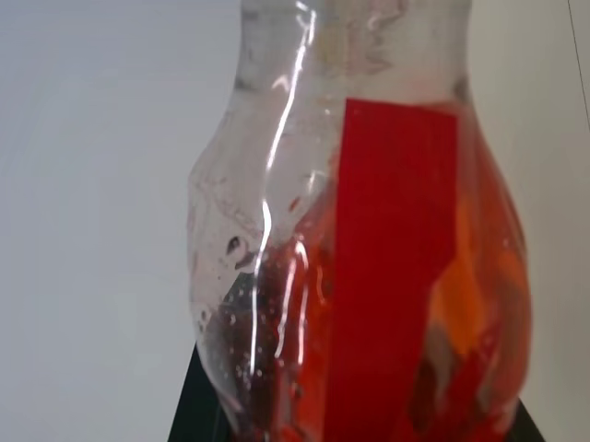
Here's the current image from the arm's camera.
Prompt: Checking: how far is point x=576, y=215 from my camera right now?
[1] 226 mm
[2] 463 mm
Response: 1

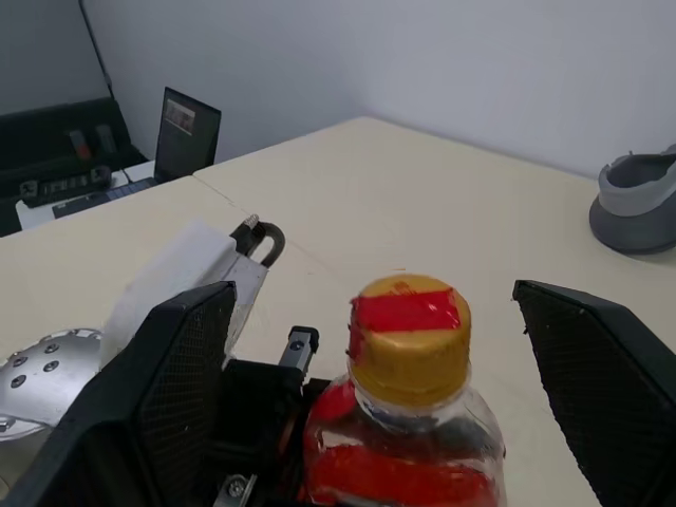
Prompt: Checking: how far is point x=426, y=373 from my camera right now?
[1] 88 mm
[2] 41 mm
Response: 1

